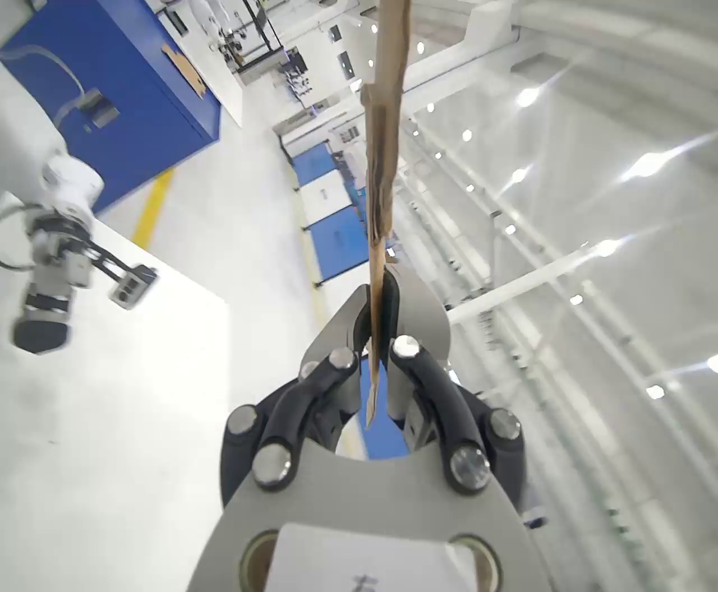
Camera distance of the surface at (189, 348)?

28 in, roughly.

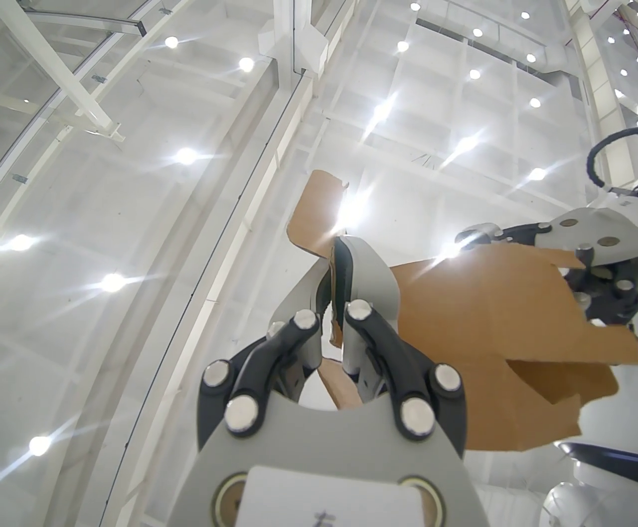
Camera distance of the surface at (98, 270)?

131 in, roughly.

